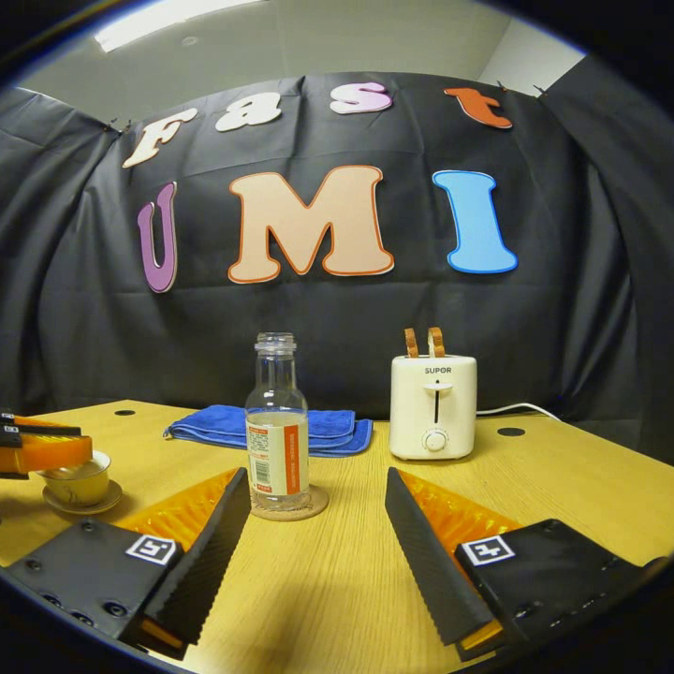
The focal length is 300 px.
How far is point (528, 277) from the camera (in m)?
0.53
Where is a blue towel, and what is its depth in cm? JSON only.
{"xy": [338, 433], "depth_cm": 47.2}
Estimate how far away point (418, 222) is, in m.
0.57
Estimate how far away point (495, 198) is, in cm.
52.7
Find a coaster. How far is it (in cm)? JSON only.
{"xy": [284, 516], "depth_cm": 24.2}
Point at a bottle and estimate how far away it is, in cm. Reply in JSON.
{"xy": [275, 403], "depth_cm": 25.6}
